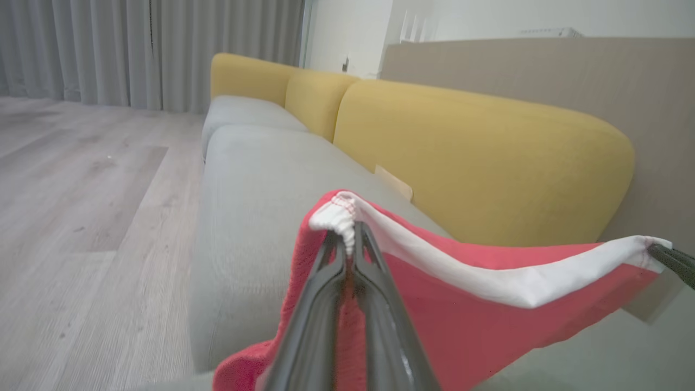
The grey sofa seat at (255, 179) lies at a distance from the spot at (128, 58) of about 3.05 m.
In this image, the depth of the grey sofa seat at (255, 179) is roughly 0.68 m.
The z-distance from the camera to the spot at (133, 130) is 2.02 m.
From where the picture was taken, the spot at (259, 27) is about 2.90 m away.
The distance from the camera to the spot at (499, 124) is 0.62 m.
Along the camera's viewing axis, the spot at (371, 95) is 1.14 m out.
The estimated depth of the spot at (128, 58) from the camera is 2.54 m.
